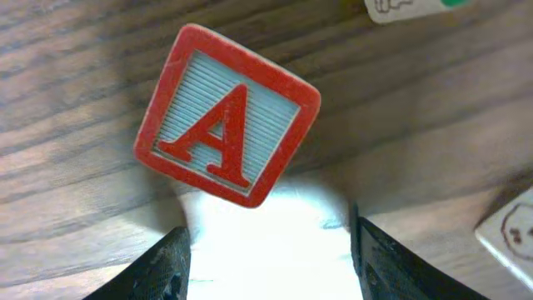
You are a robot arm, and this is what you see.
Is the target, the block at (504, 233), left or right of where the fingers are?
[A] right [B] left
A

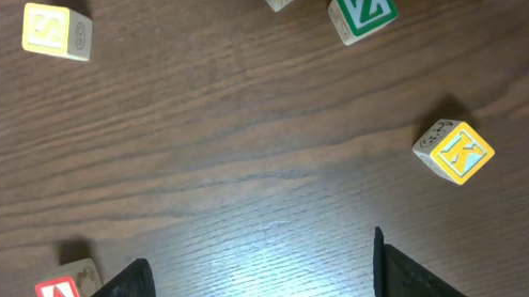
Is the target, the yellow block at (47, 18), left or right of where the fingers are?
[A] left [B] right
A

